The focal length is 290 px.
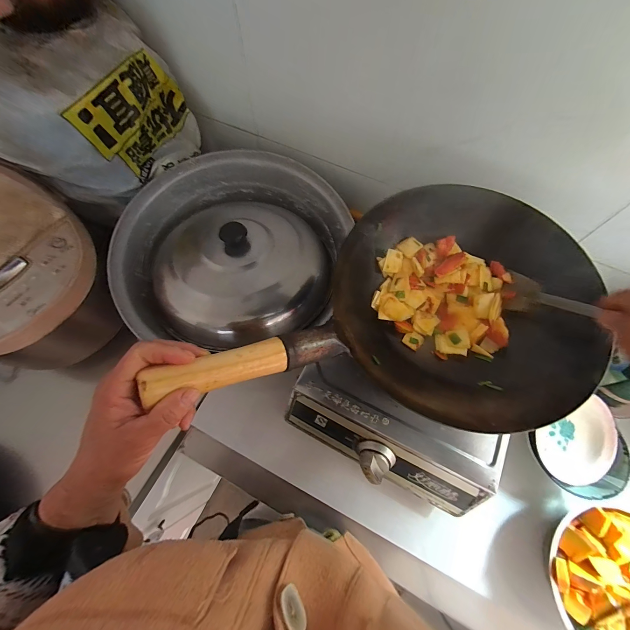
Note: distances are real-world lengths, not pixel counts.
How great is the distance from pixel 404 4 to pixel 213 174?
1.379ft

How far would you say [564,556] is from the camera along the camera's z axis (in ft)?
1.251

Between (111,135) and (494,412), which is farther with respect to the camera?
(111,135)

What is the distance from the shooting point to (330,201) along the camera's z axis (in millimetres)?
510

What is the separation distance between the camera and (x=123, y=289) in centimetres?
44.3

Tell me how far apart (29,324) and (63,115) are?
10.67 inches

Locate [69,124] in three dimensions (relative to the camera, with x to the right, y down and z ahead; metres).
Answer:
(-0.326, -0.252, 0.386)

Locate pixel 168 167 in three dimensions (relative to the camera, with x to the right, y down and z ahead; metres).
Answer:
(-0.255, -0.257, 0.507)

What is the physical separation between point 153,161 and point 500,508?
818mm

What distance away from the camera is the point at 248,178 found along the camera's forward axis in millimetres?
540

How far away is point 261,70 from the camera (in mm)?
490

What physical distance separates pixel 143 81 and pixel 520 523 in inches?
35.78

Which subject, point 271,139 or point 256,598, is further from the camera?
point 271,139

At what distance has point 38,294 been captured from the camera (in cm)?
38.2

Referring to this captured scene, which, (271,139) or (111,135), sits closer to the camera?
(111,135)

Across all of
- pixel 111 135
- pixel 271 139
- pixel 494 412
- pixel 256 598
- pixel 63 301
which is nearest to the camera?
pixel 256 598

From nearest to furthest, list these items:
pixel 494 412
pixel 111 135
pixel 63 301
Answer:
pixel 494 412 < pixel 63 301 < pixel 111 135

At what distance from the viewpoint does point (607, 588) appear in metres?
0.354

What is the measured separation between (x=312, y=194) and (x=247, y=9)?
267mm

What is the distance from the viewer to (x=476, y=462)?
379 millimetres

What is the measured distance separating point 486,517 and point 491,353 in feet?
0.918

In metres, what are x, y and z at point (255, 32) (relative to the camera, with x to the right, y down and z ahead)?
(-0.092, -0.435, 0.448)

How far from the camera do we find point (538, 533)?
44.3 centimetres
